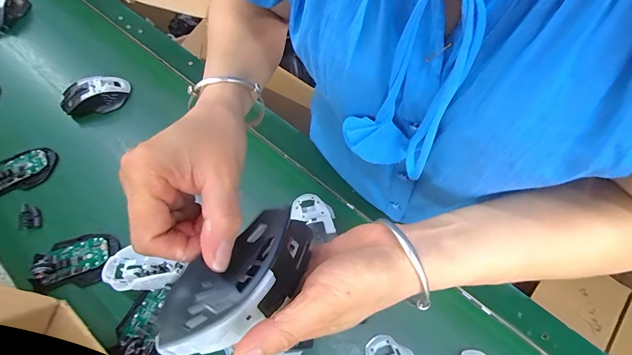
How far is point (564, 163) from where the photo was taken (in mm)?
171

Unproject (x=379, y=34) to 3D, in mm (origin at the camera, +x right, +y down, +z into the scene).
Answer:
(37, -83, 186)

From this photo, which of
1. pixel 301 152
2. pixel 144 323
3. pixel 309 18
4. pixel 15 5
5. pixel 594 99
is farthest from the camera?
pixel 15 5

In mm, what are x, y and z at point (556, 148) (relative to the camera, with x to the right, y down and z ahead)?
(124, -15, 166)

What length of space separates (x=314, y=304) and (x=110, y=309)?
1.370 feet

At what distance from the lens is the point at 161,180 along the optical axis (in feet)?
0.56

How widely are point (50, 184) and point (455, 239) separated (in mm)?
616

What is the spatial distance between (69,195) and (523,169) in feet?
2.05

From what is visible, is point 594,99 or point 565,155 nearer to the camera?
point 594,99

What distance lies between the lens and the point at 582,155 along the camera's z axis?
16.1 centimetres

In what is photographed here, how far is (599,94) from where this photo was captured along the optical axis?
142mm

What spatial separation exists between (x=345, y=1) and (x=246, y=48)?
0.382ft

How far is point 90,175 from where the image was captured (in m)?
0.54

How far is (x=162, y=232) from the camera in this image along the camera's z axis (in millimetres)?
173

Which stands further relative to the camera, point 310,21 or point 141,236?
point 310,21

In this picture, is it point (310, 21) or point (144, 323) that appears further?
point (144, 323)

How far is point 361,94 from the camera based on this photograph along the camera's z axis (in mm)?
226

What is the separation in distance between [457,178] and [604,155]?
0.09m

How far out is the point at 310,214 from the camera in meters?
0.47

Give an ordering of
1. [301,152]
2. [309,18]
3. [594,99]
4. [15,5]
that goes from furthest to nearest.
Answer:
1. [15,5]
2. [301,152]
3. [309,18]
4. [594,99]

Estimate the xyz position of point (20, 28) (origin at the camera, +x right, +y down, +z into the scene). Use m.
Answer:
(-0.639, -0.322, 0.694)

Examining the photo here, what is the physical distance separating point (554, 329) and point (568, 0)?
45.0cm

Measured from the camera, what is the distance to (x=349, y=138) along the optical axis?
249 mm
